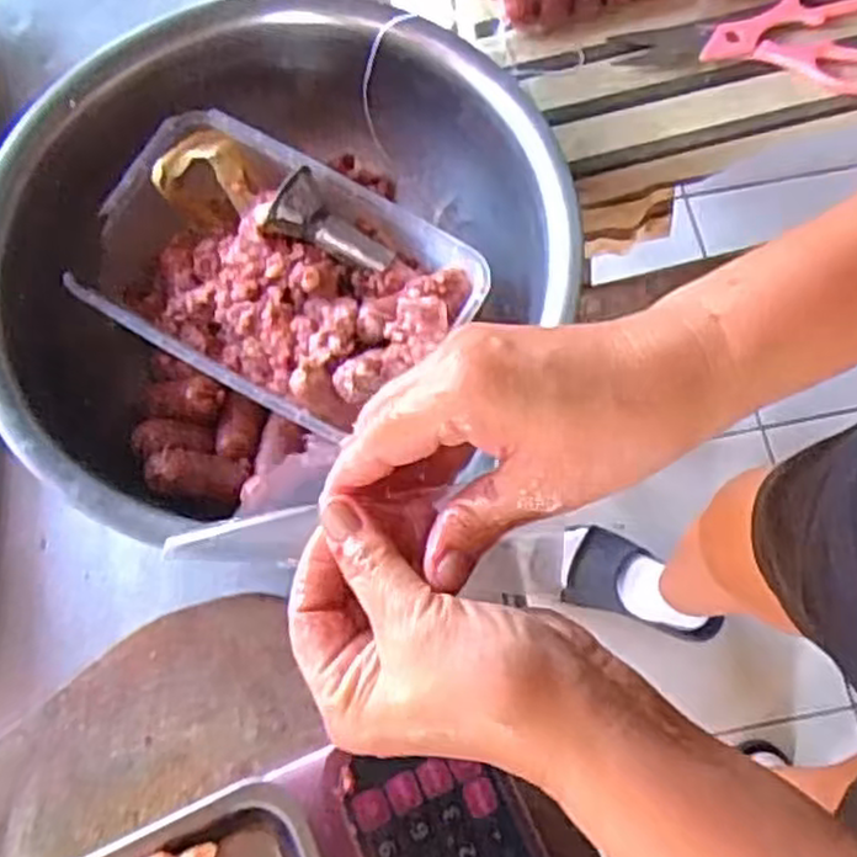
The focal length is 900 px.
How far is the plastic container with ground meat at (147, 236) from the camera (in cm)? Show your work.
Endpoints: (151, 137), (473, 320)
Physical size ≈ 25.5 cm
Size in pixels = √((473 − 151)² + (320 − 137)²) = 370 px
Distance from the camera = focal length × physical size ÷ size in pixels = 900 × 25.5 ÷ 370 = 62.0 cm
